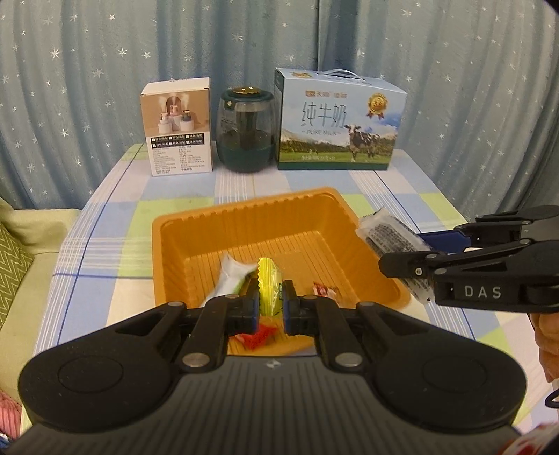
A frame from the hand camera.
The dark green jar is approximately 11.3 cm in width.
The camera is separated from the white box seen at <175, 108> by 43.3 cm.
